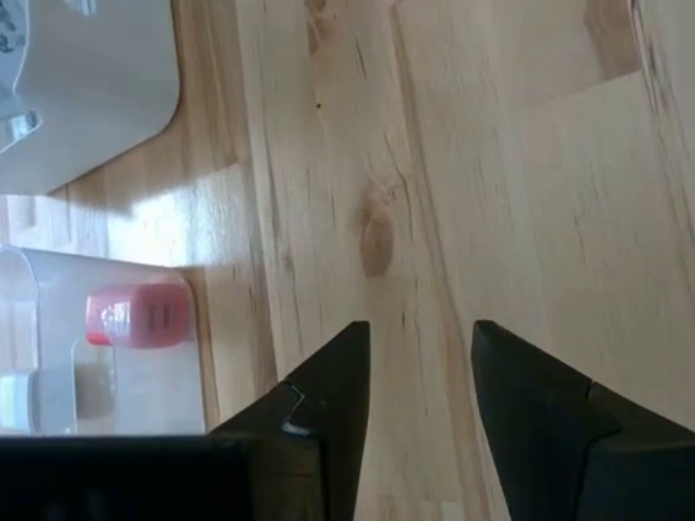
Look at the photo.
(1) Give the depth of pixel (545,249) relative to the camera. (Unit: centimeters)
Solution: 16.5 centimeters.
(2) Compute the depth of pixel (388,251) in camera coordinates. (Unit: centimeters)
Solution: 20.1 centimeters.
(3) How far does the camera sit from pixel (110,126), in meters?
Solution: 0.271 meters.
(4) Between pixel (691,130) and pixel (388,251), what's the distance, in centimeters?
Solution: 11.7 centimeters.
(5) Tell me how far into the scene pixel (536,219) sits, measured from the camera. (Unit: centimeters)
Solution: 16.7 centimeters.
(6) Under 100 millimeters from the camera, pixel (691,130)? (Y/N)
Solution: N.
